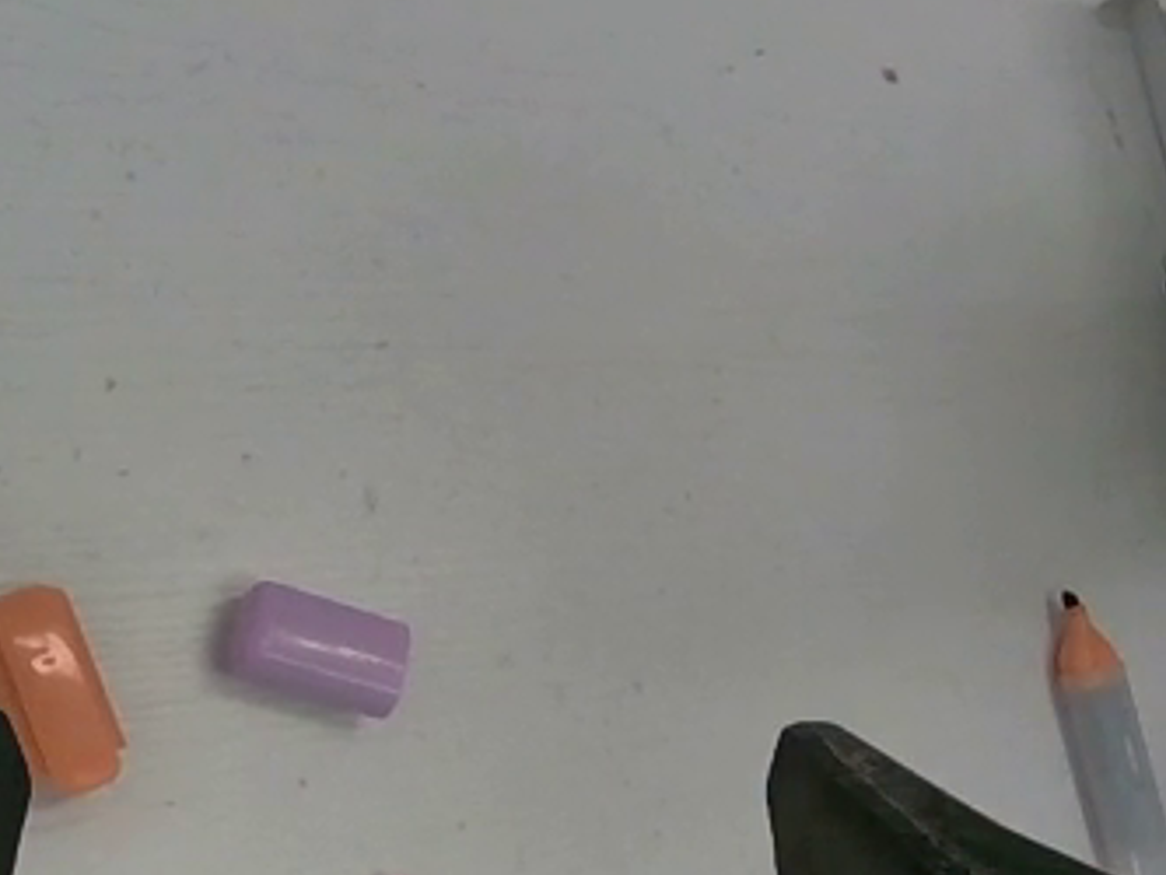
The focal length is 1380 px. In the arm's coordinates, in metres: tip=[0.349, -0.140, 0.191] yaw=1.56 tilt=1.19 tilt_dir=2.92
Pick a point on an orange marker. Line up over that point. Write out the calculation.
Orange marker: pixel (26, 652)
Spot straight below the gripper: (55, 851)
Error right in the picture ≈ -0.012 m
Error up in the picture ≈ 0.039 m
Picture right, in the arm's axes = (cos(yaw), sin(yaw)) = (cos(1.56), sin(1.56)) = (0.011, 1.000)
Picture up, in the arm's axes = (-sin(yaw), cos(yaw)) = (-1.000, 0.011)
Move = error right * picture right + error up * picture up = -0.012 * (0.011, 1.000) + 0.039 * (-1.000, 0.011) = (-0.039, -0.012) m
New position = tip + move = (0.349, -0.140) + (-0.039, -0.012) = (0.310, -0.152) m
Length of the move = sqrt((-0.039)^2 + (-0.012)^2) = 0.041 m
Lined up before the move (within 0.02 m)? 0.041 >= 0.02, so no
